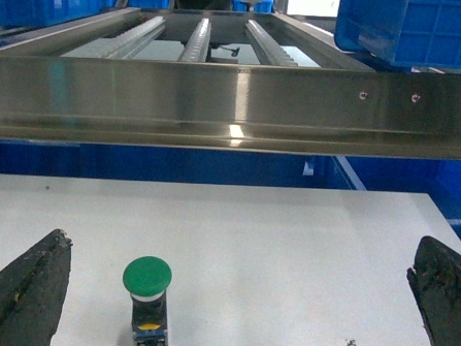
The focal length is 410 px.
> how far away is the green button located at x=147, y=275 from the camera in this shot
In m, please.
Looks like 0.318 meters.
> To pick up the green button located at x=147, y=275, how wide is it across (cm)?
3.7 centimeters
